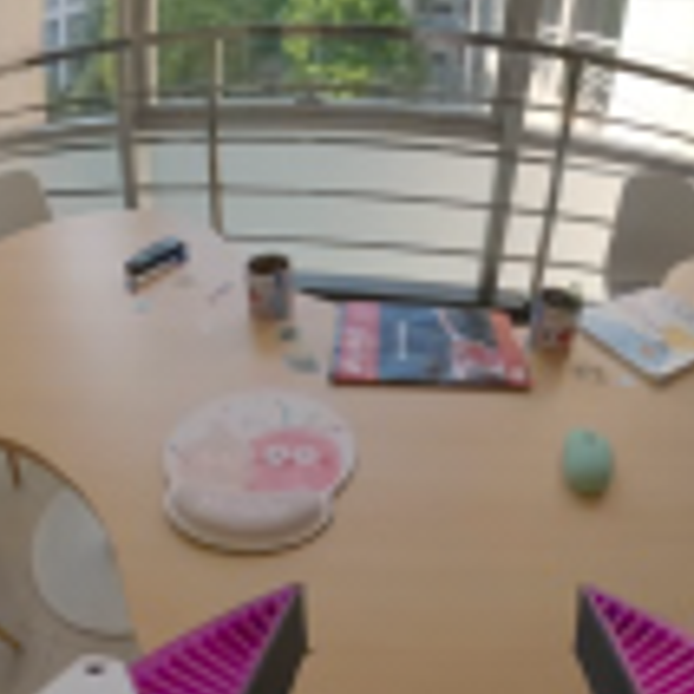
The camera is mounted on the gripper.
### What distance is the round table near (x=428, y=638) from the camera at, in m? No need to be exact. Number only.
0.5

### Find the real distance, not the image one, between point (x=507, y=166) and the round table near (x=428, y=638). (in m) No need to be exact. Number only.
1.9

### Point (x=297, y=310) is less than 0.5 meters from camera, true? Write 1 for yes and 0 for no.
0

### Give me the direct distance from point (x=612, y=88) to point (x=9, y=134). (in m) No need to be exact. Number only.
2.6

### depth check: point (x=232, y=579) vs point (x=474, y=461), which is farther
point (x=474, y=461)

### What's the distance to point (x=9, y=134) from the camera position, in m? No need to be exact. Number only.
2.2

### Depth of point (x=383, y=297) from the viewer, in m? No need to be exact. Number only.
2.3

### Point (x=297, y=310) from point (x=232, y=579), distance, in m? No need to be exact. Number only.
0.5

